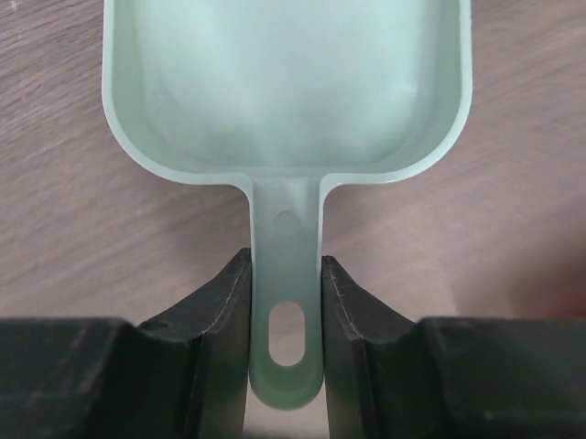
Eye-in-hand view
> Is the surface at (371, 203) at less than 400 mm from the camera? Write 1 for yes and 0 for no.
1
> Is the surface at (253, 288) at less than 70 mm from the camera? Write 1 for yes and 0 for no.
0
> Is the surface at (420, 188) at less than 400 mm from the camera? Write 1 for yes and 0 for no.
1
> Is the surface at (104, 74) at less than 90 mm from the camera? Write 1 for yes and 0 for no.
0
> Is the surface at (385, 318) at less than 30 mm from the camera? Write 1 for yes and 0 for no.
0
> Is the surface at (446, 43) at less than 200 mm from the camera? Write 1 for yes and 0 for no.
1
